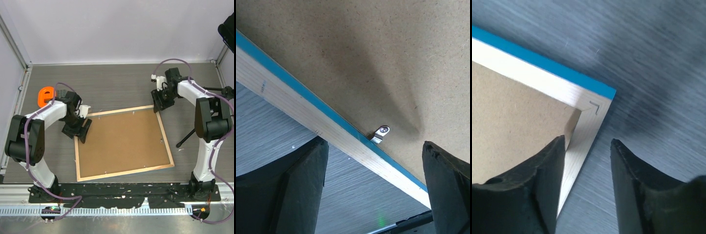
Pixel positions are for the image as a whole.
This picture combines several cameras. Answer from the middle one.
- State the lateral offset of the board at x=466, y=73 with respect to the gripper tips. Report lengths in centimetres. No need to be exact.
- Right: 6 centimetres.
- how much further forward from the jaw tips to the metal clip at x=381, y=133
Report lengths in centimetres. No need to be exact.
- 1 centimetre.
